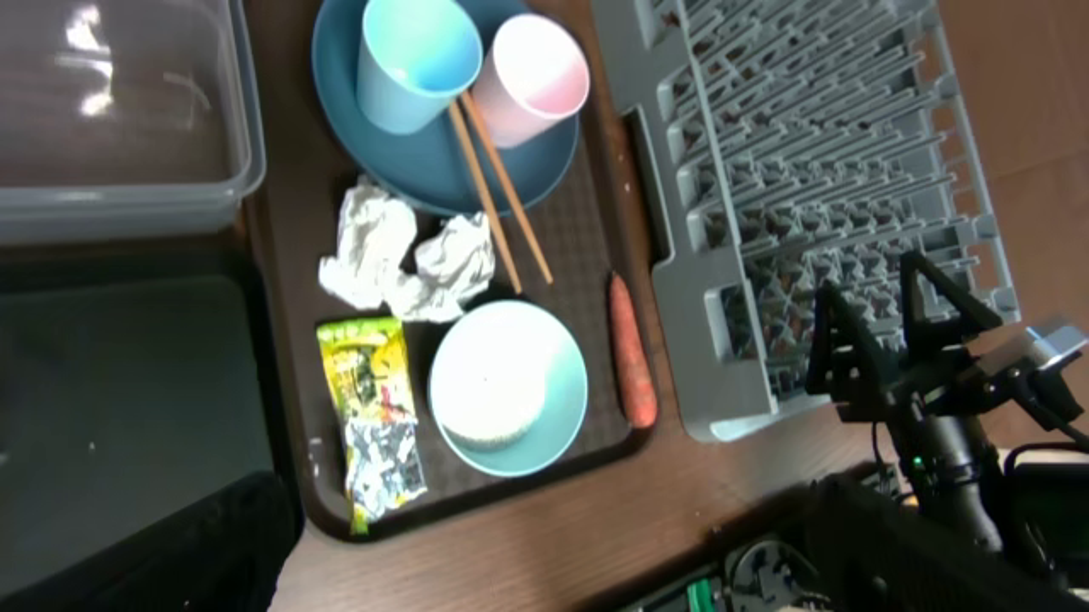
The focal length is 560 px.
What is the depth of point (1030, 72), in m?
0.77
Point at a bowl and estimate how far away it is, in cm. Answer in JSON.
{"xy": [507, 391], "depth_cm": 41.8}
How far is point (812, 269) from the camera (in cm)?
62.5
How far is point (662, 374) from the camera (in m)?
0.51
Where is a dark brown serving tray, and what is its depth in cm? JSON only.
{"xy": [312, 169], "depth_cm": 38.7}
